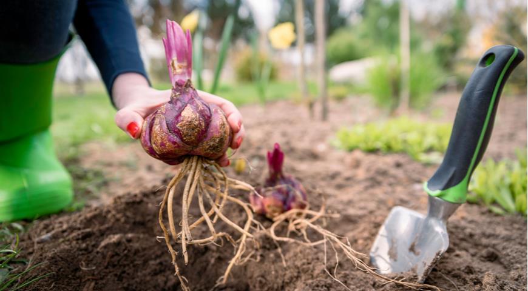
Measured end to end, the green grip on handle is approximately 14.7 centimetres.
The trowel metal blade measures 7.9 centimetres across.
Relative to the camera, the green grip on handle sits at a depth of 35.2 centimetres.
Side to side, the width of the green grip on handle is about 3.2 centimetres.
